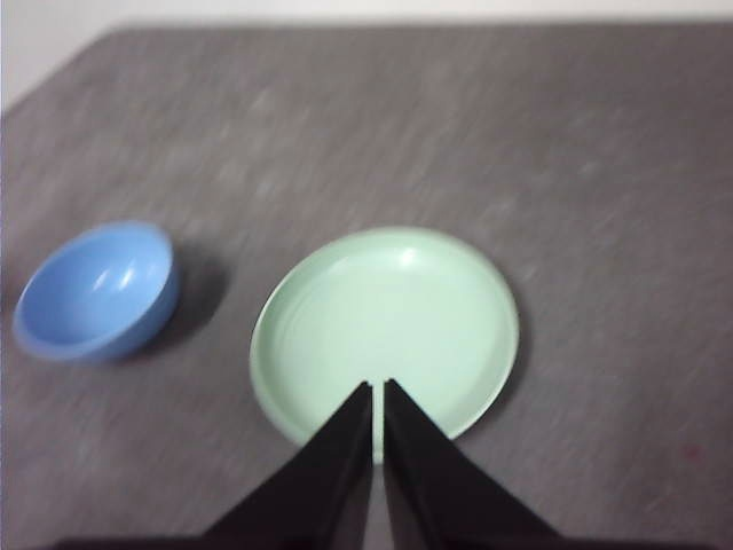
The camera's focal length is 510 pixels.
**Which direction, right or left, would a robot push the blue bowl located at (103, 295) to get it to the green plate located at (403, 304)?**
Right

**Would the gripper fingertips undershoot the blue bowl located at (103, 295) given a forward move of 0.72 m?**
No

